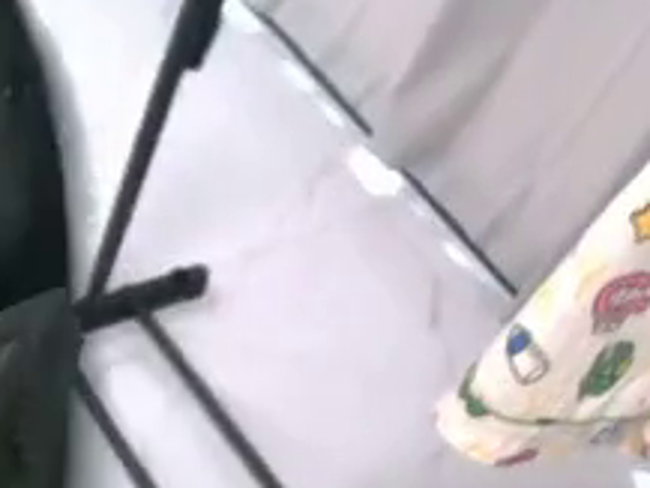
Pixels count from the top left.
Comparing pixel (295, 330) and pixel (594, 381), the smaller distance from the camera belongs to pixel (594, 381).
Out of pixel (247, 73) and pixel (145, 226), closest to the camera is pixel (145, 226).
Pixel (145, 61) sits 5.8 ft from the camera.
Pixel (546, 136) has a depth from the camera of 5.4 ft.
The distance from the camera to pixel (561, 196) comes out to 5.5 ft.
The direct distance between pixel (145, 226) and pixel (145, 61) works out to 1.3 ft.
The Euclidean distance from pixel (561, 196) to pixel (247, 73) measures 2.1 ft.
